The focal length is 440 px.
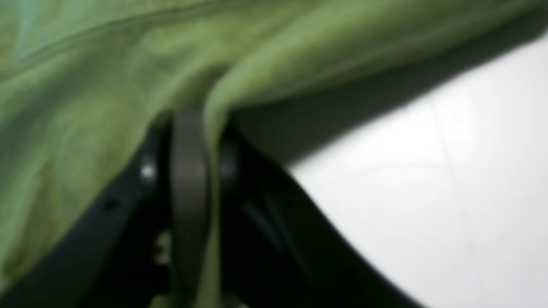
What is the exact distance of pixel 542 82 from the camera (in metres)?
0.12

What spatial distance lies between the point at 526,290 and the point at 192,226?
0.261ft

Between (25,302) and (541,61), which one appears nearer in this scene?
(25,302)

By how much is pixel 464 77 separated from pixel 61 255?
0.347 feet

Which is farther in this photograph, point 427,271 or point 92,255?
point 427,271

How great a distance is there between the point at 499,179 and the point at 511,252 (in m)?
0.02

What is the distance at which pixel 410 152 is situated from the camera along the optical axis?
122 mm

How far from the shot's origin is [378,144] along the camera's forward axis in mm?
125

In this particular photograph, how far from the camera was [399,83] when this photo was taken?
12.5cm

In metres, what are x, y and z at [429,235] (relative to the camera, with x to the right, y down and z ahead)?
(0.039, 0.021, 0.118)

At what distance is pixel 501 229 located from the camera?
11.4 centimetres

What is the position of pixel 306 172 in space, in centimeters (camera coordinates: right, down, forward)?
(0.9, 0.5, 12.8)

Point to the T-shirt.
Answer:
[93,21]

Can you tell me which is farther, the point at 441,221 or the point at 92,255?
the point at 441,221

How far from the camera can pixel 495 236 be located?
0.374 ft

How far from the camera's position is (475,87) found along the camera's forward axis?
12.1cm

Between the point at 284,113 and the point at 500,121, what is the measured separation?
2.11 inches

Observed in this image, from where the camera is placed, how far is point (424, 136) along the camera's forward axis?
0.401 feet
